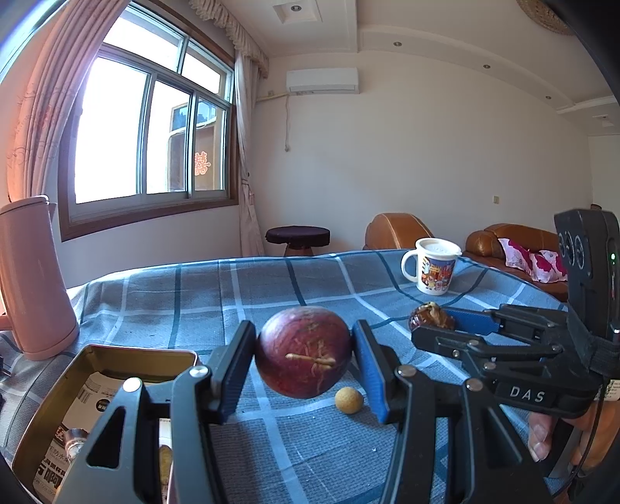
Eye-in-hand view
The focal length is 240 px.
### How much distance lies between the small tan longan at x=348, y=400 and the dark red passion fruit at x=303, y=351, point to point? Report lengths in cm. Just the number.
12.3

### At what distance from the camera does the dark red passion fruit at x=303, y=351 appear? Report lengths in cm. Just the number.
9.6

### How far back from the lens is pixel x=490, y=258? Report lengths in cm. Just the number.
186.4

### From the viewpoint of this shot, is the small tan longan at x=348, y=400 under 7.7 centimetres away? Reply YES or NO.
NO

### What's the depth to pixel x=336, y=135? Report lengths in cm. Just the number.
224.6

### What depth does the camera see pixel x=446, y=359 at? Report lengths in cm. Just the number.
23.6

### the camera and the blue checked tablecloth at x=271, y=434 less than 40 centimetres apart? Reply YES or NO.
YES

